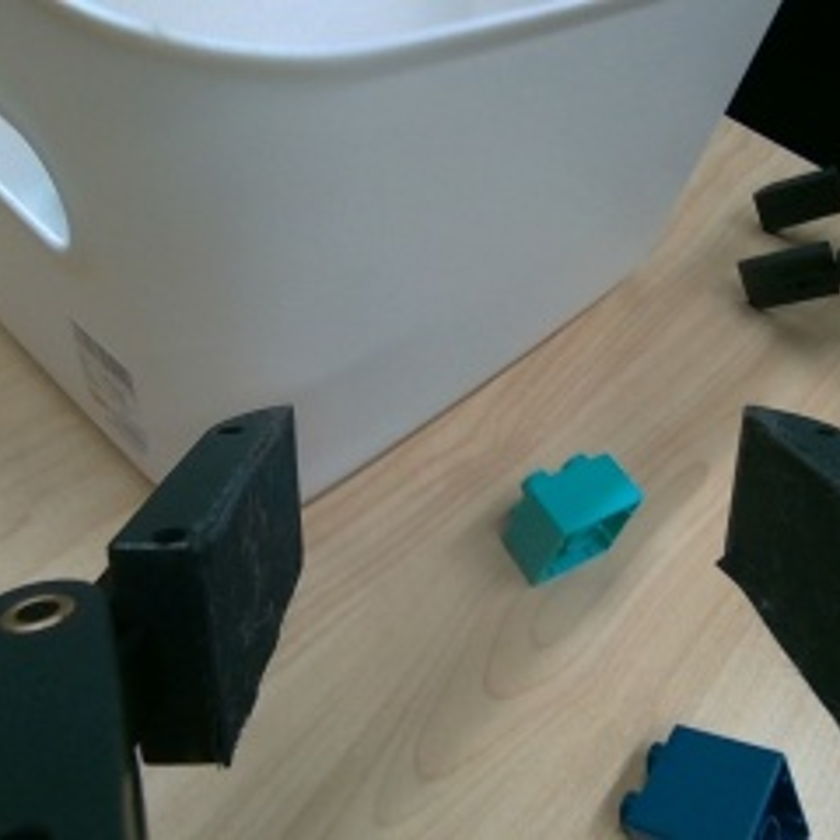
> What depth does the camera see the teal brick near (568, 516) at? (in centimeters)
21.7 cm
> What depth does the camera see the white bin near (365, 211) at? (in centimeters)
14.8 cm
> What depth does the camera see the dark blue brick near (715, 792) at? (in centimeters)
18.2 cm
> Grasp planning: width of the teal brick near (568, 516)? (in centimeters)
4.4 cm
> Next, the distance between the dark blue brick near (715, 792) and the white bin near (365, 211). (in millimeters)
157 mm
